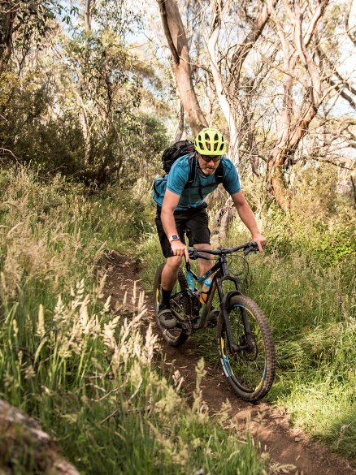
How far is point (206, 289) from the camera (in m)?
4.78
